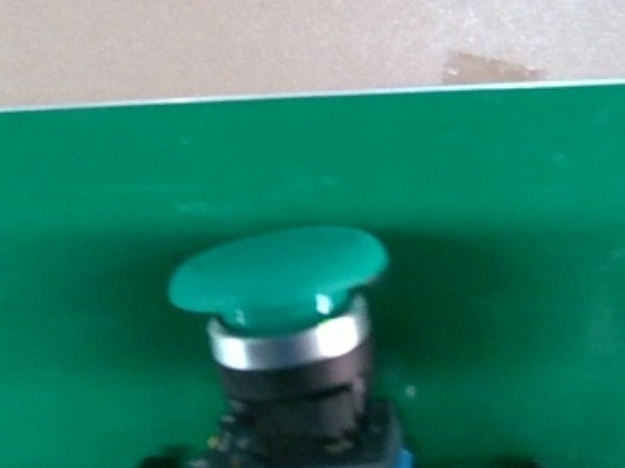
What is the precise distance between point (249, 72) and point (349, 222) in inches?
3.58

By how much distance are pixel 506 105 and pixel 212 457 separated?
85 mm

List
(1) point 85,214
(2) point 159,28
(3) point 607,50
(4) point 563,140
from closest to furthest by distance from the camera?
1. (4) point 563,140
2. (1) point 85,214
3. (3) point 607,50
4. (2) point 159,28

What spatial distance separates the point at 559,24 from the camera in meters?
0.198

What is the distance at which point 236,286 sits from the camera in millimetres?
129

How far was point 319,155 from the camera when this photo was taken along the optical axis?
14.2 cm

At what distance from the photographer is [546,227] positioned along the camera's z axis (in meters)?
0.135

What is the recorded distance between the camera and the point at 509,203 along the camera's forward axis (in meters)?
0.136

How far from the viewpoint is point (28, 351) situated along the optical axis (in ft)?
0.525

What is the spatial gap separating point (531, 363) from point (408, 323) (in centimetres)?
2.6

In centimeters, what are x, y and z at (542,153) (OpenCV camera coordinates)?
(4.5, -1.5, 13.4)

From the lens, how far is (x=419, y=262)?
14.1 cm

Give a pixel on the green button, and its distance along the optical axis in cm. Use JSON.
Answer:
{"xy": [290, 397], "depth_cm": 12.4}

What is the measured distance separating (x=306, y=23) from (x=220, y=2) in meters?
0.027

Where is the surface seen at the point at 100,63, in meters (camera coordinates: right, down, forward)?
(-0.064, -0.052, 0.226)

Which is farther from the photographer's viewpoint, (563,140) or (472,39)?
(472,39)

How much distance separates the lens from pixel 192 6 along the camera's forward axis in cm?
21.8

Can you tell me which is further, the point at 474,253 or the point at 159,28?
the point at 159,28
